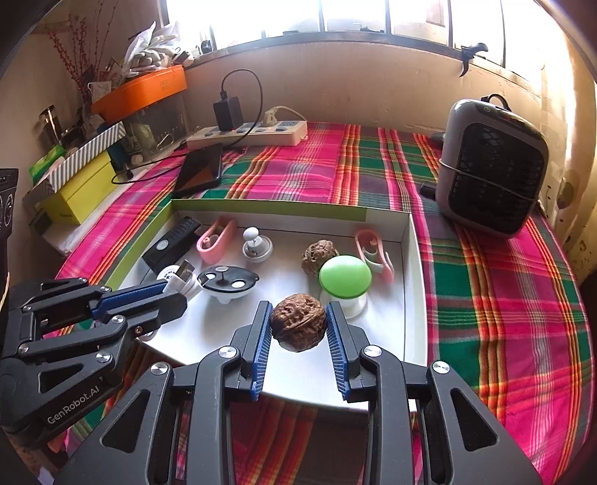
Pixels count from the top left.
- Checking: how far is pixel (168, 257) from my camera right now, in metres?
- 0.19 metres
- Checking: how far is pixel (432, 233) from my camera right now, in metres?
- 0.20 metres
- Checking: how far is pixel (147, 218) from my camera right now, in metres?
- 0.27 metres
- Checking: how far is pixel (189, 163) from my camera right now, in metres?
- 0.35 metres
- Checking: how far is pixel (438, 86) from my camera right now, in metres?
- 0.32 metres
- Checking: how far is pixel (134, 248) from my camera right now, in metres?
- 0.18 metres
